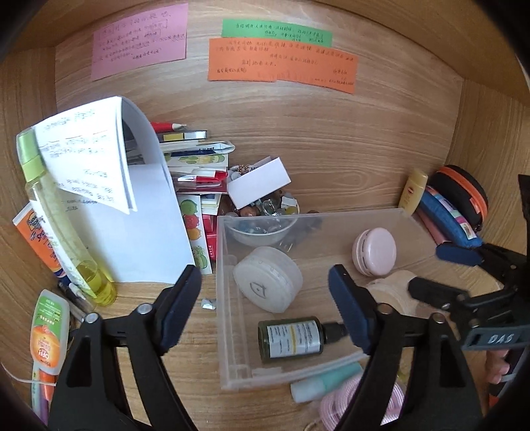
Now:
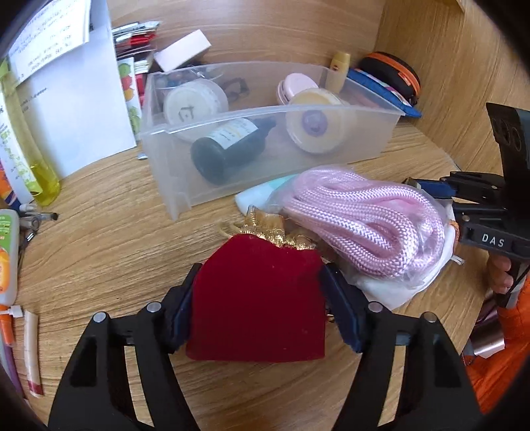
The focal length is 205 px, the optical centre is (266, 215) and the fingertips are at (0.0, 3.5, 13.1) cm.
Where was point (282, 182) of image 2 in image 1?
[335, 380]
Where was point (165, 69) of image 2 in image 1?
[238, 204]
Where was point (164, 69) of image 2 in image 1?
[237, 204]
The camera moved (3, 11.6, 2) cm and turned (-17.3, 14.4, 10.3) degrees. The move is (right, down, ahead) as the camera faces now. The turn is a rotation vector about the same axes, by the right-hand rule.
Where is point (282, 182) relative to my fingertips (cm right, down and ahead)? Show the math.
In image 1: (335, 380)
Lens distortion: too large to triangulate
Depth by eye ~ 16.1 cm
Right of the camera = (x - centre x) * depth / focal length = (282 - 266) * 16.1 / 205 = 1.3 cm
Down from the camera = (y - centre y) * depth / focal length = (182 - 215) * 16.1 / 205 = -2.6 cm
Offset = (right, down, depth) - fingertips = (1.3, -2.6, 16.1) - (0.0, 3.5, 13.1) = (1.3, -6.1, 3.0) cm
Would the fingertips close on that exact spot? no
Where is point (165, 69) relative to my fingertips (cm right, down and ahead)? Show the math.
In image 1: (238, 204)
Lens distortion: too large to triangulate
Depth by eye ~ 18.7 cm
Right of the camera ~ -12.8 cm
Down from the camera ~ -18.7 cm
Offset = (right, down, depth) - fingertips = (-12.8, -18.7, 18.7) - (0.0, 3.5, 13.1) = (-12.8, -22.2, 5.6) cm
Would the fingertips close on that exact spot? no
